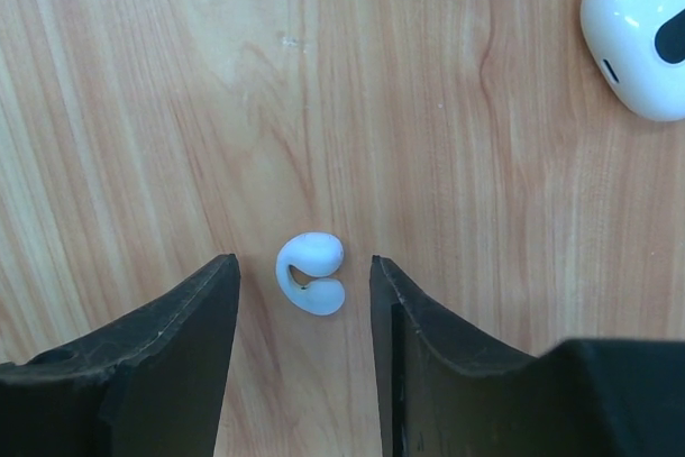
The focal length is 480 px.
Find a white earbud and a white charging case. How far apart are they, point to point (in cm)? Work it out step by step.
White earbud: at (310, 253), depth ~ 15.6 cm
White charging case: at (677, 8), depth ~ 13.1 cm
Offset across the image ~ 12.2 cm
Depth offset = 15.6 - 13.1 = 2.5 cm
Straight-line distance = sqrt(offset across the image**2 + depth offset**2) = sqrt(12.2**2 + 2.5**2) = 12.5 cm
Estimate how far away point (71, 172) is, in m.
0.152
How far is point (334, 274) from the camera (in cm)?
16.6
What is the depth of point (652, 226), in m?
0.171
